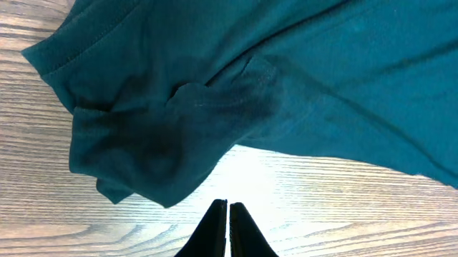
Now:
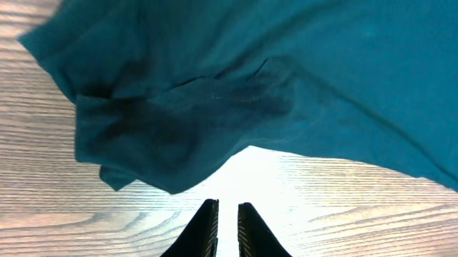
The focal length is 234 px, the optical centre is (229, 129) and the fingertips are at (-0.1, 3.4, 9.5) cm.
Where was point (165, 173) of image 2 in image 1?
[153, 187]
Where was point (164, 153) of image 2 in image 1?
[153, 166]
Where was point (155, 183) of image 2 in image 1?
[147, 196]
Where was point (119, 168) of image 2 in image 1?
[110, 180]
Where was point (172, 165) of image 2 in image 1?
[160, 178]
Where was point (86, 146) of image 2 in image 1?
[80, 158]
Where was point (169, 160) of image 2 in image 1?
[157, 173]
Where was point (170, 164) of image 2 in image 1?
[158, 177]
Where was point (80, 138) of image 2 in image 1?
[75, 149]
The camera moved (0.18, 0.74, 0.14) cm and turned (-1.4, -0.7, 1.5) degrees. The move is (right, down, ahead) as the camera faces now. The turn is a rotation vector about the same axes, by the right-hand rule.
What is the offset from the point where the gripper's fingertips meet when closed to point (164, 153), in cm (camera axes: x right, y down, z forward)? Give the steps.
Same point in image 1: (153, 166)
Lens distortion: small
Corrected for the turn = (153, 166) rotated by (1.4, 0.7, -1.5) degrees = (157, 162)
Shift in y = 162 - 153 = 9 px, too small to triangulate
Depth ≈ 17.5 cm
Right of the camera = (x - centre x) · depth / focal length = (164 - 229) · 17.5 / 234 = -4.9 cm
Down from the camera = (y - centre y) · depth / focal length = (153 - 129) · 17.5 / 234 = 1.8 cm
Offset = (right, down, depth) - fingertips = (-4.9, 1.8, 17.5) - (-0.1, 3.4, 9.5) = (-4.8, -1.6, 8.0) cm
Between the fingers? no
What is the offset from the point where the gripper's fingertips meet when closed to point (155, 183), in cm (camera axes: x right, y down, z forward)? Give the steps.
Same point in image 1: (147, 196)
Lens distortion: small
Corrected for the turn = (147, 196) rotated by (1.4, 0.7, -1.5) degrees = (152, 192)
Shift in y = 192 - 183 = 9 px, too small to triangulate
Depth ≈ 18.2 cm
Right of the camera = (x - centre x) · depth / focal length = (155 - 229) · 18.2 / 234 = -5.8 cm
Down from the camera = (y - centre y) · depth / focal length = (183 - 129) · 18.2 / 234 = 4.2 cm
Offset = (right, down, depth) - fingertips = (-5.8, 4.2, 18.2) - (-0.1, 3.4, 9.5) = (-5.7, 0.8, 8.7) cm
Between the fingers? no
